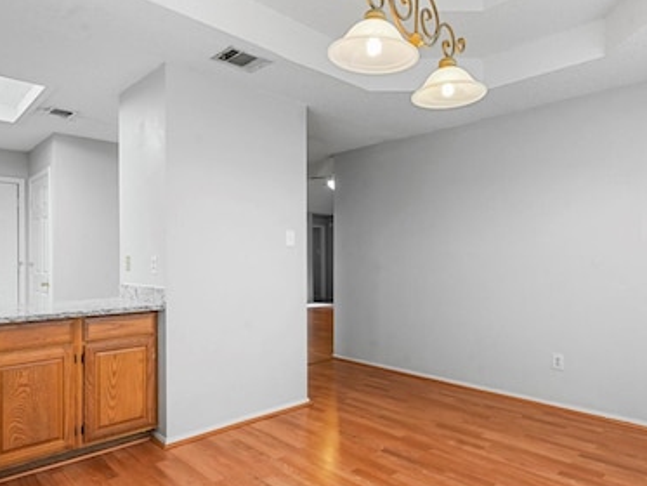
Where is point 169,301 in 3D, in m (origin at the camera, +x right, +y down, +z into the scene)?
(-1.00, 0.39, 3.11)

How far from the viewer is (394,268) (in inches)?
198

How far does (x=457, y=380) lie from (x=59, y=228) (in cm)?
426

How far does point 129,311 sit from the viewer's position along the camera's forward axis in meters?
3.05

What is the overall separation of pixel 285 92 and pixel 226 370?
6.93 feet

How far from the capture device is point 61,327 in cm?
283

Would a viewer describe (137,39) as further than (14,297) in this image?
No

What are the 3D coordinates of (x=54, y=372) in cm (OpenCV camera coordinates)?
(-156, 76, 280)

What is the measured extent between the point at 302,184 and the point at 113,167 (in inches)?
101

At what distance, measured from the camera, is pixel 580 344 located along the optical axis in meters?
3.50

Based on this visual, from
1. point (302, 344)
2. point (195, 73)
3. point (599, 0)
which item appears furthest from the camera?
point (302, 344)

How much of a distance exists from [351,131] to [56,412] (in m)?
3.36

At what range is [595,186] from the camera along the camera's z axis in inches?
136

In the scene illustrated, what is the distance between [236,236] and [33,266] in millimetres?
3346

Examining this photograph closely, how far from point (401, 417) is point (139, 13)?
3109mm

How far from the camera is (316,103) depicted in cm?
386

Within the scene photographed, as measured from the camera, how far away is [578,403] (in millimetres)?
3488

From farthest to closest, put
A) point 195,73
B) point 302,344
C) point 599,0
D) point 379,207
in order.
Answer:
point 379,207 → point 302,344 → point 195,73 → point 599,0

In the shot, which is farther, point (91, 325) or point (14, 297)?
point (14, 297)

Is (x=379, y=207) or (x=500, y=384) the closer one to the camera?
(x=500, y=384)

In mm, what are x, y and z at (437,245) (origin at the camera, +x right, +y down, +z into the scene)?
(1157, 35, 4572)

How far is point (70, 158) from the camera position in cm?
501

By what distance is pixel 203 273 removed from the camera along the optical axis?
328cm
